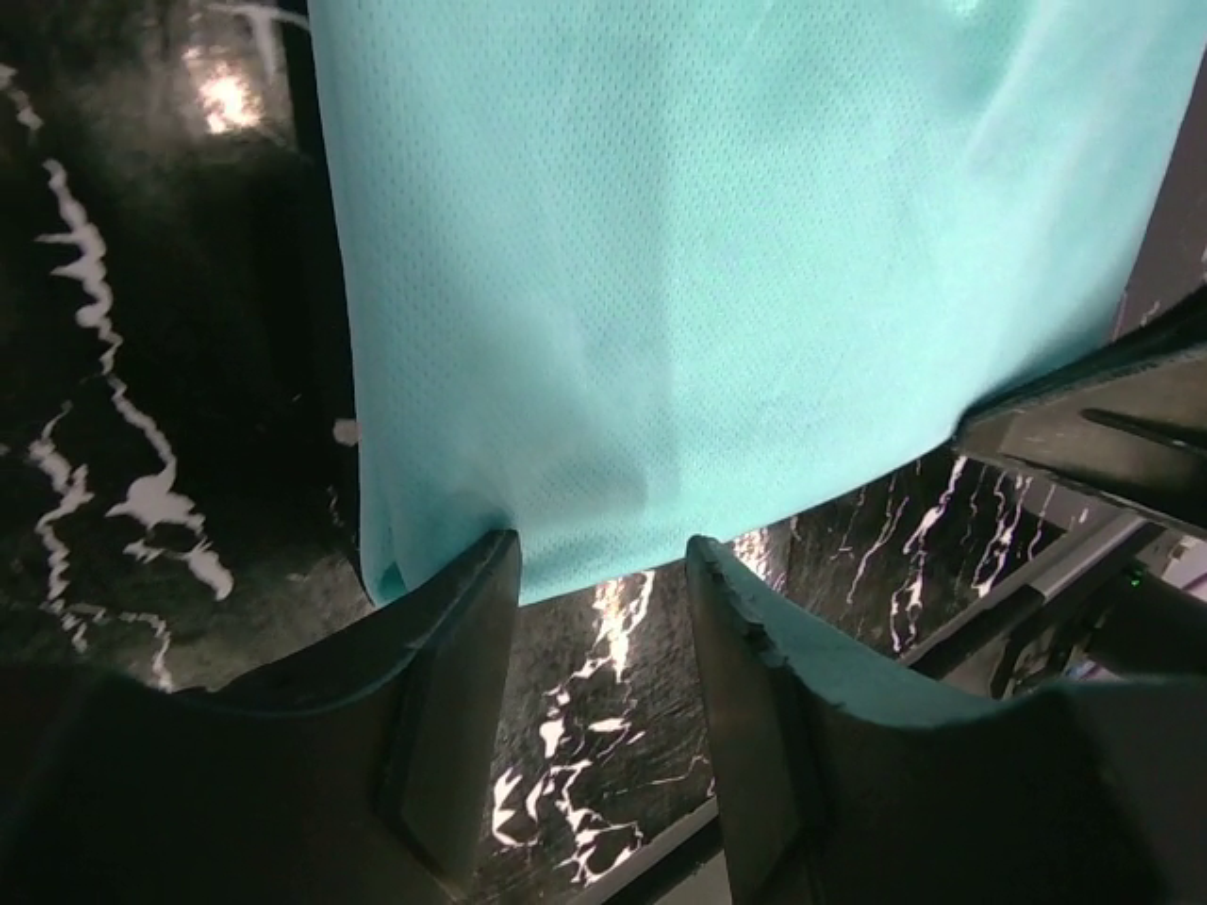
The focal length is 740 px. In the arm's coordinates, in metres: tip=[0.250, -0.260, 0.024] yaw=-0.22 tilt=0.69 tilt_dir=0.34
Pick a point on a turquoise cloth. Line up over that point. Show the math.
Turquoise cloth: pixel (693, 263)
Where the gripper would land: (565, 526)
Gap right in the image ≈ 0.034 m
Gap up in the image ≈ 0.051 m
Image right, in the arm's axes = (cos(yaw), sin(yaw)) = (cos(-0.22), sin(-0.22)) = (0.976, -0.218)
Image up, in the arm's axes = (-sin(yaw), cos(yaw)) = (0.218, 0.976)
Move = gap right × image right + gap up × image up = 0.034 × (0.976, -0.218) + 0.051 × (0.218, 0.976) = (0.044, 0.042) m
New position = tip + move = (0.250, -0.260) + (0.044, 0.042) = (0.294, -0.218) m
Distance to move = √(0.044² + 0.042²) = 0.061 m
Already lined up (within 0.02 m)? 0.061 ≥ 0.02, so no
